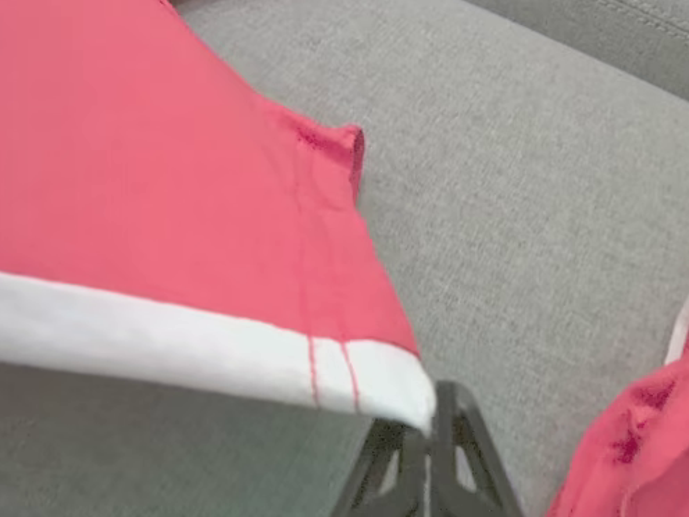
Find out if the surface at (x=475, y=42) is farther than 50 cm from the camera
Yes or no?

No.

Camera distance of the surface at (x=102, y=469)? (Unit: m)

0.167 m.

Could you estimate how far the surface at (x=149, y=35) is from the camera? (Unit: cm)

24.5 cm.

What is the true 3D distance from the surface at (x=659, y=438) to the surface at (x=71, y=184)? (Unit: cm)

15.7 cm.

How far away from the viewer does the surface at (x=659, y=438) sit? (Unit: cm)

14.8 cm.

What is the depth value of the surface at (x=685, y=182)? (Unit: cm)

27.7 cm.

